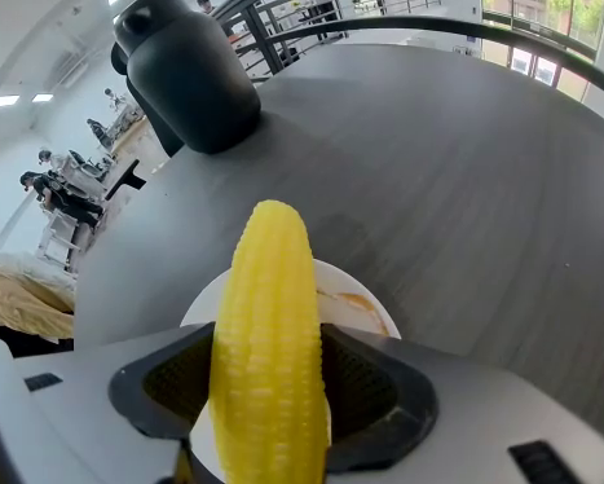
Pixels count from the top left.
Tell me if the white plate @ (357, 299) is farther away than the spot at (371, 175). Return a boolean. False
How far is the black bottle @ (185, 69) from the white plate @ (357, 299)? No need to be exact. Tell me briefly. Estimated: 10 inches.
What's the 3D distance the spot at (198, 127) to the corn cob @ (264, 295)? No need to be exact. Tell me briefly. About 8 inches, straight-line.
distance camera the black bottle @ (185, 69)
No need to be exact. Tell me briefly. 5 inches from the camera.
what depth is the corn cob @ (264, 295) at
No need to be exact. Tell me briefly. Depth: 3 inches.
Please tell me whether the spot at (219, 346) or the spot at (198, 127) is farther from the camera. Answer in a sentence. The spot at (198, 127) is the more distant one.
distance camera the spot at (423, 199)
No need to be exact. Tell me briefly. Roughly 5 inches.
